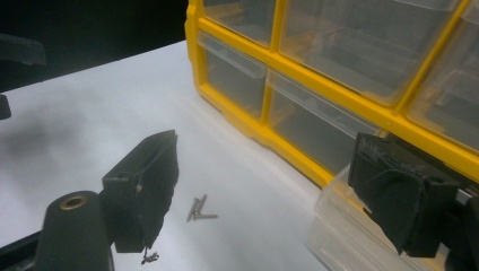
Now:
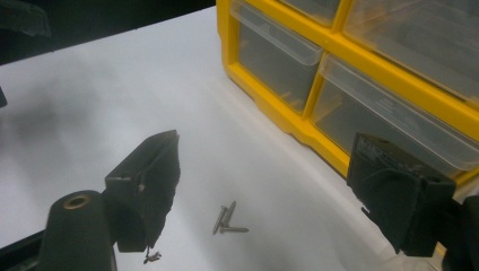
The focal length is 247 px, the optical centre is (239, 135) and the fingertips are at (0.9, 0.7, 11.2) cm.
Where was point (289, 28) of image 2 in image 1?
[242, 51]
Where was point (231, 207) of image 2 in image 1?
[202, 199]
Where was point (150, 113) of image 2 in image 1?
[132, 128]
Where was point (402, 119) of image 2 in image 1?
[329, 114]
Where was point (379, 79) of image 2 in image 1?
[307, 84]
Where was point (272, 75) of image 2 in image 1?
[235, 90]
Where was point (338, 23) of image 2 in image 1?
[274, 45]
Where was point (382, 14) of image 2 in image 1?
[309, 38]
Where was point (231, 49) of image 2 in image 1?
[200, 72]
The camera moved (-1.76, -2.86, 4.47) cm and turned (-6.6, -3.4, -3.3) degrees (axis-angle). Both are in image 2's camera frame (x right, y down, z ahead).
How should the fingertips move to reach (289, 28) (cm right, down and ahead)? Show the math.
Same point in image 1: (242, 51)
Lens distortion: small
Corrected for the turn = (242, 51) rotated by (6.6, 3.4, 3.3) degrees = (263, 18)
Shift in x = 263 - 289 = -26 px
Pixels from centre = 263 - 239 = 24 px
Depth = (focal length * move right - pixels from centre * move ahead) / shift = (247 * (-1.76) - 24 * 4.47) / (-26) = (-434.72 - 107.28) / (-26) = -542 / (-26) = 20.8 cm
Right of the camera = (x - centre x) * depth / focal length = (289 - 239) * 20.8 / 247 = 4.2 cm
Down from the camera = (y - centre y) * depth / focal length = (28 - 135) * 20.8 / 247 = -9.0 cm
Offset = (right, down, depth) - fingertips = (4.2, -9.0, 20.8) - (0.9, 0.7, 11.2) = (3.3, -9.7, 9.6) cm
Between the fingers? no
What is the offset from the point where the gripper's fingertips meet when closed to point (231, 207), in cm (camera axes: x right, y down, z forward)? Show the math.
Same point in image 1: (202, 199)
Lens distortion: small
Corrected for the turn = (202, 199) rotated by (6.6, 3.4, 3.3) degrees = (215, 167)
Shift in y = 167 - 207 = -40 px
Pixels from centre = 167 - 135 = 32 px
Depth = (focal length * move down - pixels from centre * move ahead) / shift = (247 * (-2.86) - 32 * 4.47) / (-40) = (-706.42 - 143.04) / (-40) = -849.46 / (-40) = 21.2 cm
Right of the camera = (x - centre x) * depth / focal length = (231 - 239) * 21.2 / 247 = -0.7 cm
Down from the camera = (y - centre y) * depth / focal length = (207 - 135) * 21.2 / 247 = 6.2 cm
Offset = (right, down, depth) - fingertips = (-0.7, 6.2, 21.2) - (0.9, 0.7, 11.2) = (-1.6, 5.5, 10.0) cm
Between the fingers? no
